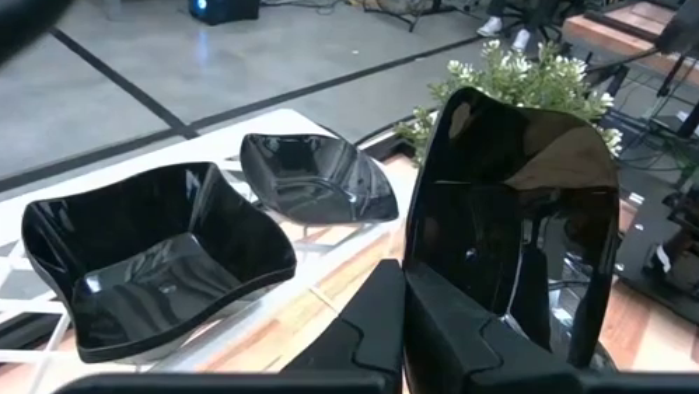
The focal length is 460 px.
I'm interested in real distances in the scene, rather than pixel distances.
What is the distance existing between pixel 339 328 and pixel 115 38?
3.299 meters

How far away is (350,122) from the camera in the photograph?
244.0 cm

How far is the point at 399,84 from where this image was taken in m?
2.945

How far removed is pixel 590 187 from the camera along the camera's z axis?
0.144m

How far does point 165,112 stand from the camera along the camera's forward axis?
2.266 meters

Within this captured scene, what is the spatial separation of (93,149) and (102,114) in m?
0.308

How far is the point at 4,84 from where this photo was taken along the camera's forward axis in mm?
2246

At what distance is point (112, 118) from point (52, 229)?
223.5 cm

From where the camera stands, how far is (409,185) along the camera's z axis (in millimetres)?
584

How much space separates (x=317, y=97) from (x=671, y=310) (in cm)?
232.6

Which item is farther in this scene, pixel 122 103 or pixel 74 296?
pixel 122 103

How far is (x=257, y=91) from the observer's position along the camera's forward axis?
2584mm

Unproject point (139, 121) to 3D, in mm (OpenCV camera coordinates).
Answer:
(-993, -358, 2176)

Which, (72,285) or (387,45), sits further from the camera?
(387,45)

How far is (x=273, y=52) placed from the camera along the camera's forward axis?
306.4 cm

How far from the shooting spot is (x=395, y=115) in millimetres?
2578

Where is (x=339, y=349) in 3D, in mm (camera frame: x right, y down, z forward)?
(-1, 21, 64)

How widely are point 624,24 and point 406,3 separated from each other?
248.0 cm

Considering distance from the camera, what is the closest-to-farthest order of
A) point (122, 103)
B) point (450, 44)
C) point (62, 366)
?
point (62, 366), point (122, 103), point (450, 44)

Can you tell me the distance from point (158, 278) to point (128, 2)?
382.1 cm

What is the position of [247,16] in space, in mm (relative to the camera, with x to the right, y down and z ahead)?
(-760, -1348, 3425)

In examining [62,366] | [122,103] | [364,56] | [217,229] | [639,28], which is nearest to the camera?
[62,366]

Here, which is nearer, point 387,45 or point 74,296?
point 74,296
